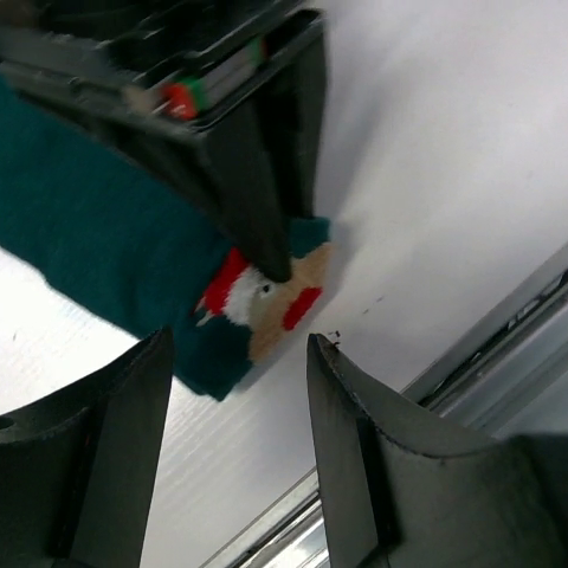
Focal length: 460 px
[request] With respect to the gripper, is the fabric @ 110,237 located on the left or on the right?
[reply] left
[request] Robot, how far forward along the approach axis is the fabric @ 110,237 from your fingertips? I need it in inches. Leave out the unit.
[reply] 2.5
